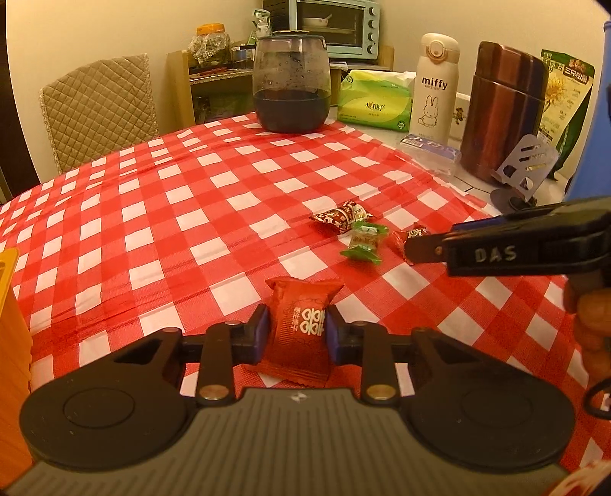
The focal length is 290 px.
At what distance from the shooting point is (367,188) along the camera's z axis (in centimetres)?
29.1

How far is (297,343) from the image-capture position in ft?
0.436

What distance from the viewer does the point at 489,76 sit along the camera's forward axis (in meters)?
0.260

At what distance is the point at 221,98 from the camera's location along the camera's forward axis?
1.147 metres

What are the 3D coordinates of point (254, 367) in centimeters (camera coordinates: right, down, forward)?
(-2.3, 6.7, 13.8)

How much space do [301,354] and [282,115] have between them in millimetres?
364

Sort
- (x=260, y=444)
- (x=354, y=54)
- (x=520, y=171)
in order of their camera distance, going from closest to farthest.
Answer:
(x=260, y=444) → (x=520, y=171) → (x=354, y=54)

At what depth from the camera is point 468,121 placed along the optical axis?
32.7 cm

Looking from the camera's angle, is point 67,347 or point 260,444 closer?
point 260,444

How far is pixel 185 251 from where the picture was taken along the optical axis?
220 mm

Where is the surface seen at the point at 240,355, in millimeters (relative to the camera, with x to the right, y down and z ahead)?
(-21, 42, 96)

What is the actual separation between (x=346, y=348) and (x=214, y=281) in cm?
12.7

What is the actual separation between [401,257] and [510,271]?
0.121m

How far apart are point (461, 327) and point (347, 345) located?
0.384 ft

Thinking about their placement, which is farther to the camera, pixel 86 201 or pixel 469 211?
pixel 86 201

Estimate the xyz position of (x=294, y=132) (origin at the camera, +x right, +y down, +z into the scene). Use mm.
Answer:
(-4, -168, 422)

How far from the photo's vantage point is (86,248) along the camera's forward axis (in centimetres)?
22.2

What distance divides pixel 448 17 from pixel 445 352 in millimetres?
1185

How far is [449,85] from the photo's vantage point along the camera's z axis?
325 mm

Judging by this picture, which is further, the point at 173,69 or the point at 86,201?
the point at 173,69

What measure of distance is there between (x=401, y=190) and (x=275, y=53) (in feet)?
0.893

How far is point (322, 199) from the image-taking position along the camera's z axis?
275 millimetres

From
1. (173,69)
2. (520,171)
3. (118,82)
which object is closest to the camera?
(520,171)
